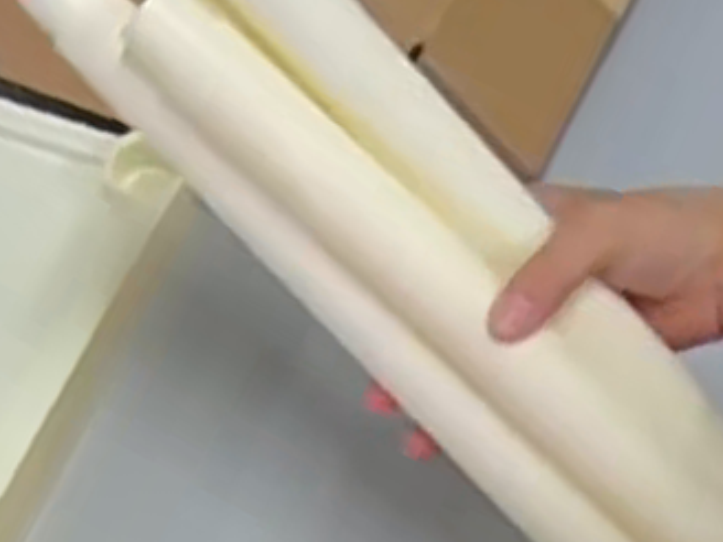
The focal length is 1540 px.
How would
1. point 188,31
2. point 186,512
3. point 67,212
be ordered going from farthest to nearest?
point 67,212 → point 186,512 → point 188,31

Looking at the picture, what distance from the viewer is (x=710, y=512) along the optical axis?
20.55 inches

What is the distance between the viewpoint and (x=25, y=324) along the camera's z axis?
694 mm

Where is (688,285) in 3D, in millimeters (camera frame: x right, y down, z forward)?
(113, 5, 533)

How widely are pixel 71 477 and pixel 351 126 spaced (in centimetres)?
22.8

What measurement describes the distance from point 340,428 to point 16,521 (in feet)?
0.464

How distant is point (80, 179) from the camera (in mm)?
729

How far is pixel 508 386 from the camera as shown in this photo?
51.6cm

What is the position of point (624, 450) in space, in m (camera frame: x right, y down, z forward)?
(0.089, 0.061, 0.520)

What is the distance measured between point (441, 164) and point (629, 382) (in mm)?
99

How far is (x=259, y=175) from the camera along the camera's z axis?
513mm

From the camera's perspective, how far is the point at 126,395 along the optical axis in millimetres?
658

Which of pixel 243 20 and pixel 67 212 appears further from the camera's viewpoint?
pixel 67 212

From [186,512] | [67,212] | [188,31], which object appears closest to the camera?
[188,31]

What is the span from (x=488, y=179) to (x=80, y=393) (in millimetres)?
231

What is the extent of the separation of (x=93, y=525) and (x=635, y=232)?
0.266 meters

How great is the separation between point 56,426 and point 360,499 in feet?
0.436

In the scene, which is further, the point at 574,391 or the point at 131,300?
the point at 131,300

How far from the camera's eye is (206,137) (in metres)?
0.513

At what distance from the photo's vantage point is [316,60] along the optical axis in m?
0.503

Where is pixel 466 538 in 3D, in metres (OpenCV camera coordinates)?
(0.044, 0.114, 0.652)

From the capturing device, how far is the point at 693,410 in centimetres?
53.6

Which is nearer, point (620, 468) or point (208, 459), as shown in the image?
point (620, 468)
